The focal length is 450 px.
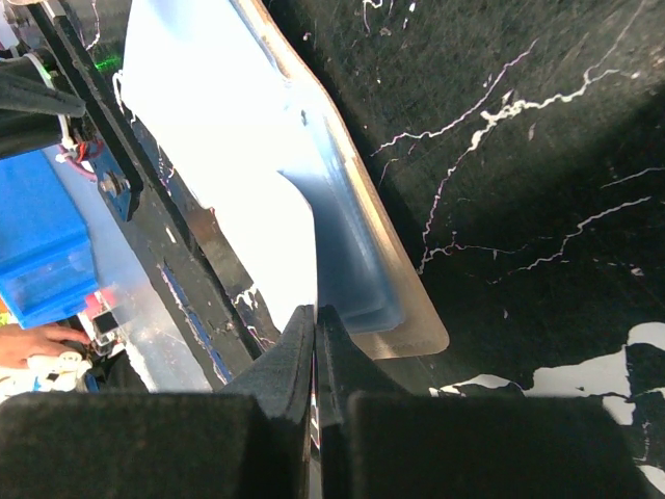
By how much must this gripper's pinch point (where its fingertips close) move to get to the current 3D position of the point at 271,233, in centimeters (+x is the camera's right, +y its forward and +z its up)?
(-1.8, 2.3, 2.7)

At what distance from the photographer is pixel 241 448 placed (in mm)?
34

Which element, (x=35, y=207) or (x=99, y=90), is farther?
(x=35, y=207)

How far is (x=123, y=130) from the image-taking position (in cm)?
28.4

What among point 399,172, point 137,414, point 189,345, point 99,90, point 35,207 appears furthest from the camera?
point 35,207

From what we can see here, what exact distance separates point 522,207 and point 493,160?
0.039ft

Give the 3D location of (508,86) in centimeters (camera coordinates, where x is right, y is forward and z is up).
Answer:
(3.5, 9.0, 3.2)

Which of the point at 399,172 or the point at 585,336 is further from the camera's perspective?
the point at 399,172

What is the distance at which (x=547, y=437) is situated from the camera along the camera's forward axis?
0.031 meters

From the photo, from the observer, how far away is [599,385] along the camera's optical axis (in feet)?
0.338

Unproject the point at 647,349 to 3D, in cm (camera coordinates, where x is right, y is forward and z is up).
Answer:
(6.3, 9.1, -2.0)

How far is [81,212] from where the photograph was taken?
1.684ft

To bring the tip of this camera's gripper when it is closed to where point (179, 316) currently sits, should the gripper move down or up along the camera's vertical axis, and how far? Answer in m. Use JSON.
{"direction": "down", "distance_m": 0.034}

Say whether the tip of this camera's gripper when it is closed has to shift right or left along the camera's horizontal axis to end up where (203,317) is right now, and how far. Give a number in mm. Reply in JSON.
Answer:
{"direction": "left", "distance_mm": 90}

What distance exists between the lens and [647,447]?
0.100 m

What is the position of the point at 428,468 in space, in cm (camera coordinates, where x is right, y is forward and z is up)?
(0.6, 3.0, -1.5)

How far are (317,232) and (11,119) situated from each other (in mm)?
274

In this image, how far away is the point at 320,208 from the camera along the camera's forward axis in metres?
0.140

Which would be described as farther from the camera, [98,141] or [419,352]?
[98,141]

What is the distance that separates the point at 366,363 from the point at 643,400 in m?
0.060

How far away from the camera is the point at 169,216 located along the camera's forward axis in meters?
0.296

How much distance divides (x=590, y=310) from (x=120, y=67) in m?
0.247

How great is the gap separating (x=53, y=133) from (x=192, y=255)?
0.144m

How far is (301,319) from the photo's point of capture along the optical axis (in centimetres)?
12.4

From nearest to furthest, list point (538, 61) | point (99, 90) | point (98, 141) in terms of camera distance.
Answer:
point (538, 61)
point (99, 90)
point (98, 141)

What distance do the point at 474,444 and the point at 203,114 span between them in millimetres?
169

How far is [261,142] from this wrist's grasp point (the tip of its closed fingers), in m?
0.060
